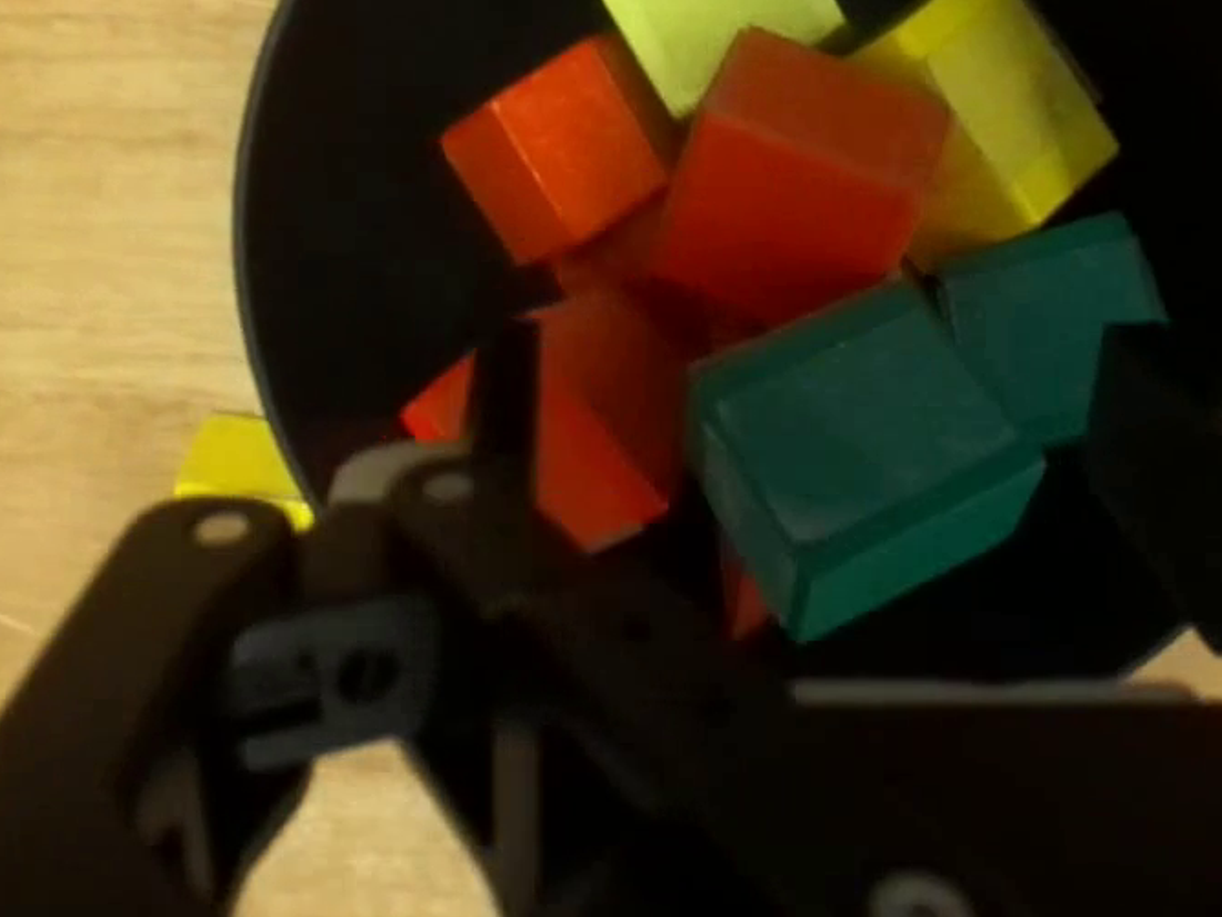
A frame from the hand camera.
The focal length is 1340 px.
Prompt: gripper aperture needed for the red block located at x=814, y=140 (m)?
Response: approx. 0.036 m

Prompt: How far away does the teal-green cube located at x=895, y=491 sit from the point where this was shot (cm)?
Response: approx. 17.6 cm

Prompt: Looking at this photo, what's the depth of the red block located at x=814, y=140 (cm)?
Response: approx. 20.1 cm

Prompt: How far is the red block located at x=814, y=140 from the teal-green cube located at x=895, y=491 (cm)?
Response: approx. 5.5 cm

